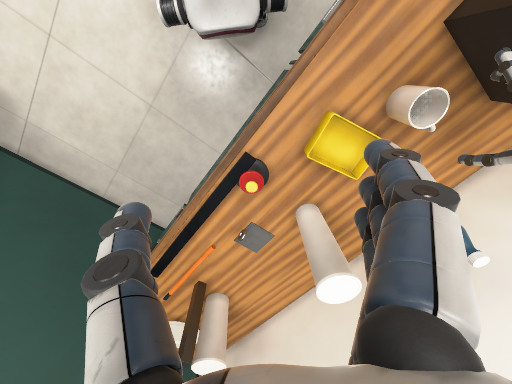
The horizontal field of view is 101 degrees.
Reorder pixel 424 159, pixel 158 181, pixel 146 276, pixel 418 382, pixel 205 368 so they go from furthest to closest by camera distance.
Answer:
pixel 158 181 → pixel 205 368 → pixel 424 159 → pixel 146 276 → pixel 418 382

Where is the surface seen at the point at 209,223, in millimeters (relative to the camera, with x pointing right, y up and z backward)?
(-165, -112, -756)

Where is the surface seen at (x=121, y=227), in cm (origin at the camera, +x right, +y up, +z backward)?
(-6.9, -1.8, -10.9)

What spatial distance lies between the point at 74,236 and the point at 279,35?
5.812ft

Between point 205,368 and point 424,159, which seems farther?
point 205,368

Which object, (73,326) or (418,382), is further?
(73,326)

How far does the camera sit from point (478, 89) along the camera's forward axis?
56.3cm

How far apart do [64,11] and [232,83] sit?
37.66 inches

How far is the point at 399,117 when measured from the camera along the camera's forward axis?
0.53 meters

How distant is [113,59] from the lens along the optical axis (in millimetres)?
1274

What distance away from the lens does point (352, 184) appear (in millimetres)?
696

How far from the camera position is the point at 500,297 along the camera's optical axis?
50.5cm

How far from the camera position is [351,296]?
507 mm

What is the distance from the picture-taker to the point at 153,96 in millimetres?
1383

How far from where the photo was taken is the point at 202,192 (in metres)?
0.71

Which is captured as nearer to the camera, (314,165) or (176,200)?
(314,165)

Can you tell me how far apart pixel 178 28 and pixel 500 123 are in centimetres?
148.4

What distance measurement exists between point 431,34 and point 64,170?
7.175 feet

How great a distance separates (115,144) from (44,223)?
64.8cm

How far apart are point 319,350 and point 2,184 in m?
1.97

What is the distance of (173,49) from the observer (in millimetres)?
1260

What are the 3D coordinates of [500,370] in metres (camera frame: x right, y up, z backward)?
(0.518, -0.378, -0.451)

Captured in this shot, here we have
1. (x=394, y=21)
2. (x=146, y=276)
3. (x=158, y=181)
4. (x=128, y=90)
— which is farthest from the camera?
(x=158, y=181)
